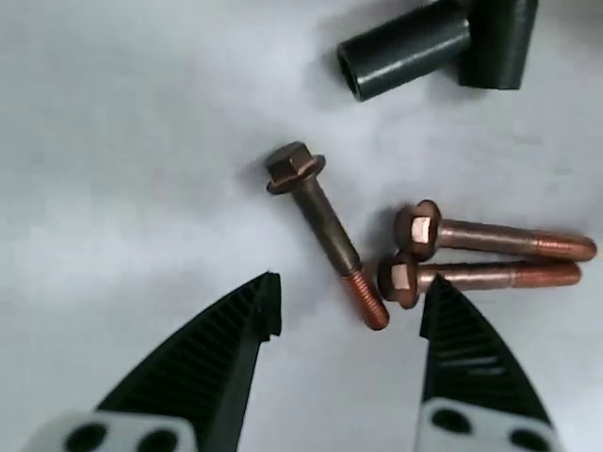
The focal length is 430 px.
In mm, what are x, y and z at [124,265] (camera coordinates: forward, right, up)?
(146, -58, -15)

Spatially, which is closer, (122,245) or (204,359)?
(204,359)

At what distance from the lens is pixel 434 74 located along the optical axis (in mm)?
132

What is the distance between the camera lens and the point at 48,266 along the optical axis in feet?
0.47

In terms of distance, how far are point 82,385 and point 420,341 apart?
12.8 centimetres

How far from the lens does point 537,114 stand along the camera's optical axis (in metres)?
0.14

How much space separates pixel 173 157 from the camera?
136 mm

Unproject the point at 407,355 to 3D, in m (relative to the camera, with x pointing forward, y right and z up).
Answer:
(0.164, 0.043, -0.052)

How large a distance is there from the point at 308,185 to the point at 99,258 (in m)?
0.07

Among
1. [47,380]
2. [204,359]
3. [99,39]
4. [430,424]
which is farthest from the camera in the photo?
[47,380]

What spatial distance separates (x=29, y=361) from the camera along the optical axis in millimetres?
155

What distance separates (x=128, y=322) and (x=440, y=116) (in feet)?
0.42

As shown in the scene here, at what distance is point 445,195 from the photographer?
0.14 metres

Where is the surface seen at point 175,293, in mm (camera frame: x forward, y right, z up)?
(150, -42, -25)

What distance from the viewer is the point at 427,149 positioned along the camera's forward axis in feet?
0.46

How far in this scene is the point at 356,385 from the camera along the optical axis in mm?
167

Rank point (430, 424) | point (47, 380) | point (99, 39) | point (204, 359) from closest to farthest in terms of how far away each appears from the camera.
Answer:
1. point (430, 424)
2. point (204, 359)
3. point (99, 39)
4. point (47, 380)

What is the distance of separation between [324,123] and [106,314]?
10.0 centimetres

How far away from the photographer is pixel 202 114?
13.2 centimetres

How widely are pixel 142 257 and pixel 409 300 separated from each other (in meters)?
0.09

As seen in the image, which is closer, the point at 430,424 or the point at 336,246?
the point at 430,424

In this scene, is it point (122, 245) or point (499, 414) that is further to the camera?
point (122, 245)
